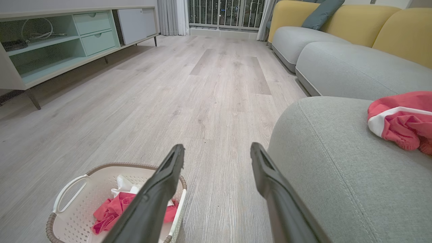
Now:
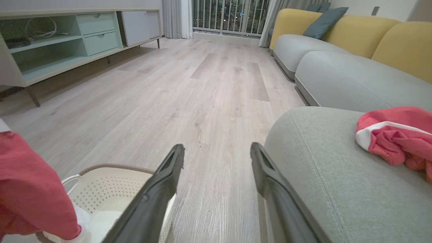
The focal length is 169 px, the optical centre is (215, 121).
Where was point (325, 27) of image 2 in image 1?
[323, 17]
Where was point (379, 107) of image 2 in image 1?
[384, 95]
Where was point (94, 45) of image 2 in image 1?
[92, 45]
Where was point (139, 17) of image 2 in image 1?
[135, 15]
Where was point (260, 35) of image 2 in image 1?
[257, 28]
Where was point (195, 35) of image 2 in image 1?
[192, 31]
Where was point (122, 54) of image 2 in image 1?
[120, 53]
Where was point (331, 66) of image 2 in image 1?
[333, 57]
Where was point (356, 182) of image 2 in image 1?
[373, 169]
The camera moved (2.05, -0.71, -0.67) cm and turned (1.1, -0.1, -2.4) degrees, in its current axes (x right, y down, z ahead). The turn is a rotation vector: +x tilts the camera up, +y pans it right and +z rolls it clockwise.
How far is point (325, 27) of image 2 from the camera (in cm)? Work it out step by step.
Match in image 1: (323, 17)
Lens distortion: small
Without the rotation = (323, 17) rotated by (-1.1, 0.1, 2.4) degrees = (326, 26)
Disparity in x = 326 - 325 = 1 px, too small to triangulate
Depth by eye ≈ 216.4 cm
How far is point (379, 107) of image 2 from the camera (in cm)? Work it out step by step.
Match in image 1: (384, 95)
Lens distortion: too large to triangulate
Depth by eye ≈ 65.1 cm
